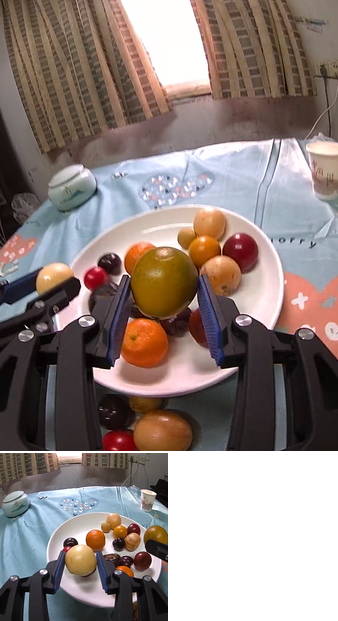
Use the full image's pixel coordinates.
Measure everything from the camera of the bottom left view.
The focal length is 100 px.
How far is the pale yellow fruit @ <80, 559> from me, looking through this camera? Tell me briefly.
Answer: Estimated at 102mm.
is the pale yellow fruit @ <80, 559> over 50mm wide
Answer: No
